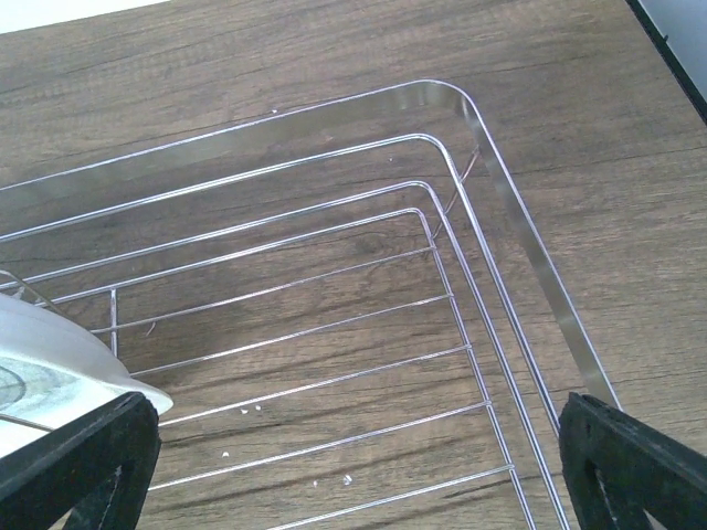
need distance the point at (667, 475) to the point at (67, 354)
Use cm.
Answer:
17.2 cm
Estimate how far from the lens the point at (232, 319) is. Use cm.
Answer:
27.4 cm
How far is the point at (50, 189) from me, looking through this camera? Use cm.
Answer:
19.4 cm
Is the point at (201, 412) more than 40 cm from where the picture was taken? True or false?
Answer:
false
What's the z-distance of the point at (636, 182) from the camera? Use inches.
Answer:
11.2 in
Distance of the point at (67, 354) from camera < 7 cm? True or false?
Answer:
false
